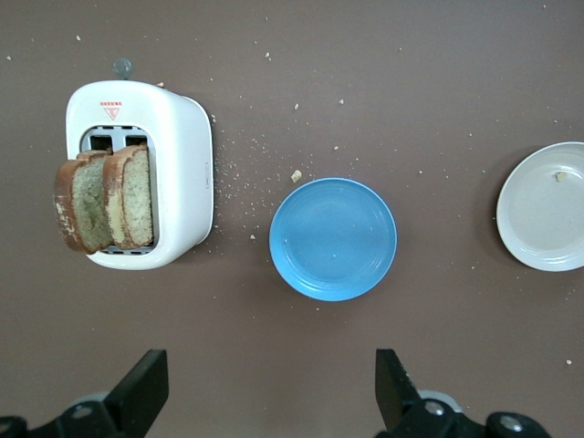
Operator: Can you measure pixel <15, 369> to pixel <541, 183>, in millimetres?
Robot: Approx. 953 mm
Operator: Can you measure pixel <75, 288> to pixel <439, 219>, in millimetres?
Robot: Approx. 624 mm
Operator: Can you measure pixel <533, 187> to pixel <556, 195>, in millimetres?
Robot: Approx. 39 mm
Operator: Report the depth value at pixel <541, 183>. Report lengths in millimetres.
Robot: Approx. 537 mm
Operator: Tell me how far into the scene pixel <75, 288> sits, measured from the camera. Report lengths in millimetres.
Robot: Approx. 608 mm
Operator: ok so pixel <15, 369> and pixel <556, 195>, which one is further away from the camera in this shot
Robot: Pixel <15, 369>
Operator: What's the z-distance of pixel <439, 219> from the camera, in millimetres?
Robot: Approx. 560 mm
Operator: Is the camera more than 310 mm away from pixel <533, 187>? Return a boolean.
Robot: True
